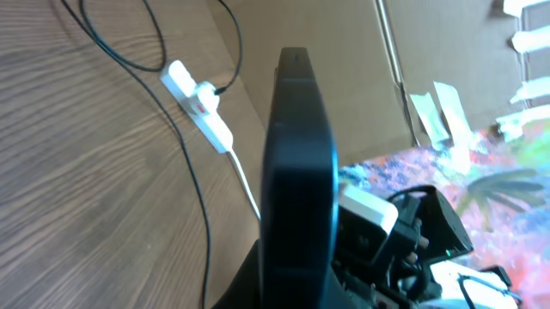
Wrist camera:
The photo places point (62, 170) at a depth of 0.29 metres.
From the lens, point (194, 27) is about 0.68 metres away.
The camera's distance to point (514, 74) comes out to 0.74 metres.
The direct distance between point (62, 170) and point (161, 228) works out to 0.15 metres.
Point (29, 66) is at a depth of 0.29 metres.
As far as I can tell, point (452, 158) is 0.89 metres from the camera.
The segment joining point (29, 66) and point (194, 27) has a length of 0.45 metres.
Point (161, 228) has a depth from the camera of 0.40 metres.
